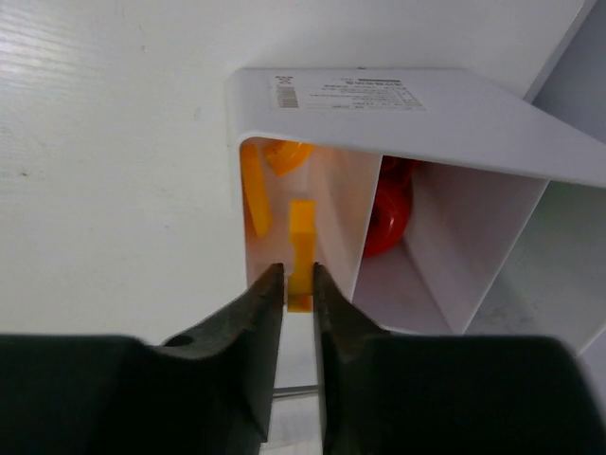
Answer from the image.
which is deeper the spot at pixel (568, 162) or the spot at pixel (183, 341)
spot at pixel (568, 162)

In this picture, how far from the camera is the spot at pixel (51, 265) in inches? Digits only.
9.2

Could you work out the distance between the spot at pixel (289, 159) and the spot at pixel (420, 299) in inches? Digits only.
4.1

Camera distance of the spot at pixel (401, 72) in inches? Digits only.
7.9

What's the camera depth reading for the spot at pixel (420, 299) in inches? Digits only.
7.7

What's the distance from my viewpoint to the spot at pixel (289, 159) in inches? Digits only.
8.2

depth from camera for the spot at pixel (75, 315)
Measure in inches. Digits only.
10.4

